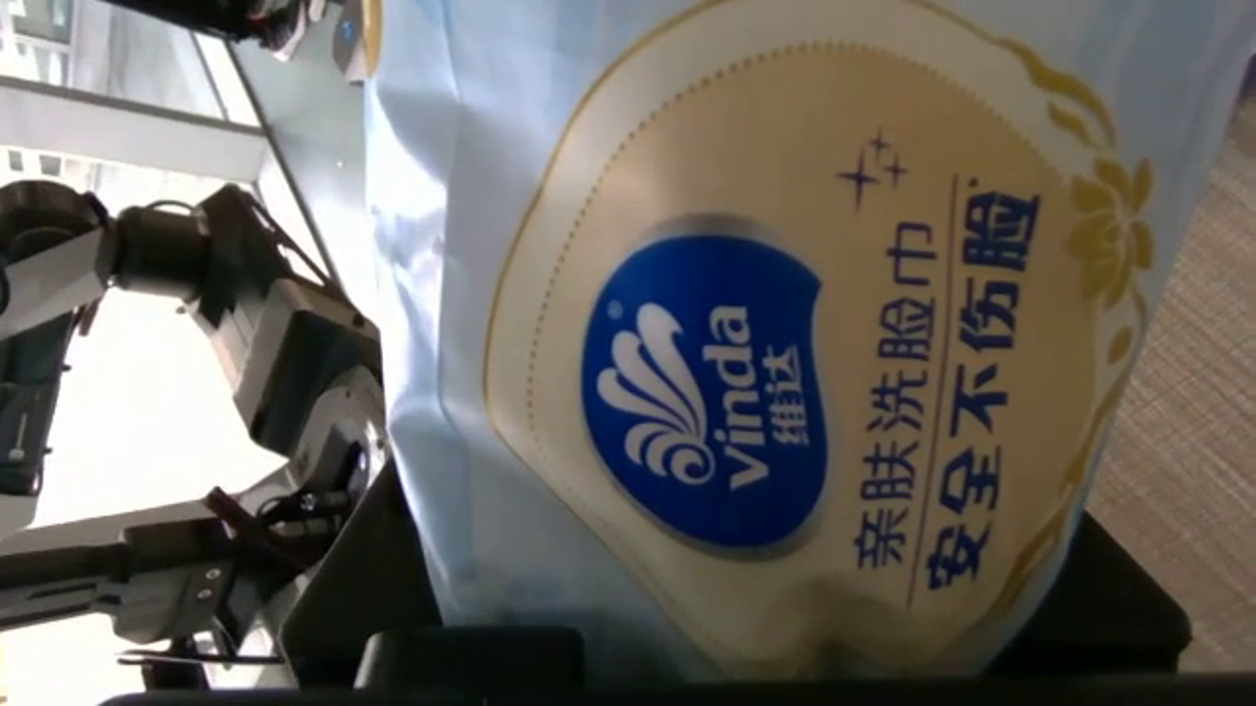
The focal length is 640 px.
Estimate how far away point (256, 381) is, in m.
0.523
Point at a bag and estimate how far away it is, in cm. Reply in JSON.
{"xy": [782, 226], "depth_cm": 6.0}
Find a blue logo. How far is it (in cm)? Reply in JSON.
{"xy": [699, 385], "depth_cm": 6.3}
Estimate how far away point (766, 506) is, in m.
0.064
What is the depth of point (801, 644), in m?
0.067
